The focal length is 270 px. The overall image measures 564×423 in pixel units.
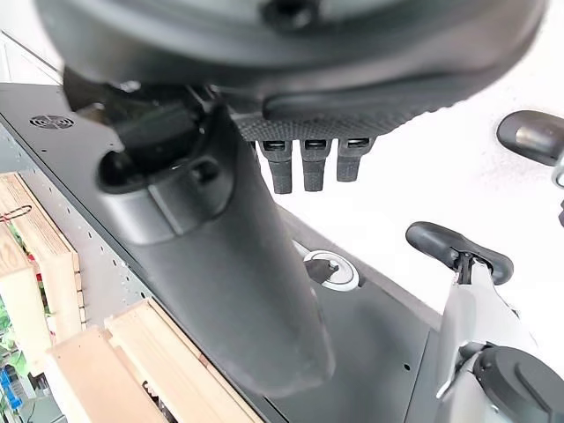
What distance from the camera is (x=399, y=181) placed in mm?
559

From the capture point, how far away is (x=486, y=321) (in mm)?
319

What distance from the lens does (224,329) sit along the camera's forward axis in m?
0.065

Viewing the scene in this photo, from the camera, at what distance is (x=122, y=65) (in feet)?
0.153

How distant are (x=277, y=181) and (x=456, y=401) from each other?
258 millimetres

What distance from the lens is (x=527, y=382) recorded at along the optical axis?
0.739 ft

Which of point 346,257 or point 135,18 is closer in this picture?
point 135,18

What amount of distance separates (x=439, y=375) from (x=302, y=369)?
30.3cm

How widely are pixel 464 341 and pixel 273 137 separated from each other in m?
0.333

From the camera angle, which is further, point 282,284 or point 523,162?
point 523,162

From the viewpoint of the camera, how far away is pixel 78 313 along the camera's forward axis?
0.662m

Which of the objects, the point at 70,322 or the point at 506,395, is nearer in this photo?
the point at 506,395

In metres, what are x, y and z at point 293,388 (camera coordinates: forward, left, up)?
(0.078, -0.004, -0.051)

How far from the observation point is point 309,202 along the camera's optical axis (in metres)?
0.670

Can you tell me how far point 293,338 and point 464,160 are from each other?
1.856 ft

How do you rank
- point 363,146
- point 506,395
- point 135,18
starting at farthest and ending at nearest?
point 506,395
point 363,146
point 135,18

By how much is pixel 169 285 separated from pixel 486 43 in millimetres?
79

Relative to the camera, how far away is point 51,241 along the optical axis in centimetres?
58.8

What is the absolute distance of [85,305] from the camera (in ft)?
2.148

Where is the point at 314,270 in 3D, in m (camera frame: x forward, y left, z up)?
(0.609, -0.079, -0.121)

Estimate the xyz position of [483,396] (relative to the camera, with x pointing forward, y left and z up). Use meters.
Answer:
(0.233, -0.183, -0.160)

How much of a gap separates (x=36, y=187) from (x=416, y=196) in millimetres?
882

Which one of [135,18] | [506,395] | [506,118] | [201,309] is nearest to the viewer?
[135,18]
